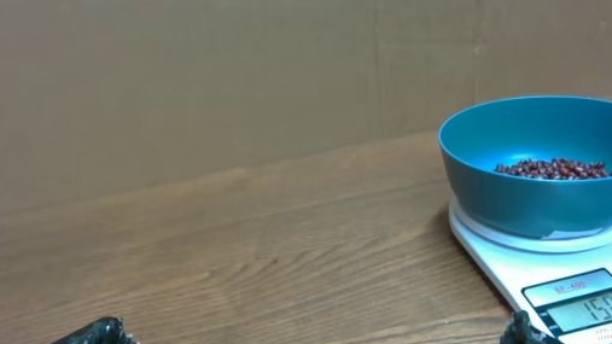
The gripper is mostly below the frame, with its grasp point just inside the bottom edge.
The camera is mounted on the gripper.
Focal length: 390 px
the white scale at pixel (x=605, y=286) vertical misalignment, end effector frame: down: 104 mm
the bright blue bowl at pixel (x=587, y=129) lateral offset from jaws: right: 247 mm
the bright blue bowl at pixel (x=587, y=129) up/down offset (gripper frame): down: 26 mm
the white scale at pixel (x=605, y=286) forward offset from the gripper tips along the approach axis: 151 mm
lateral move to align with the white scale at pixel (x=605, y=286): right: 204 mm
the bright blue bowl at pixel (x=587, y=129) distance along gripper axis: 281 mm
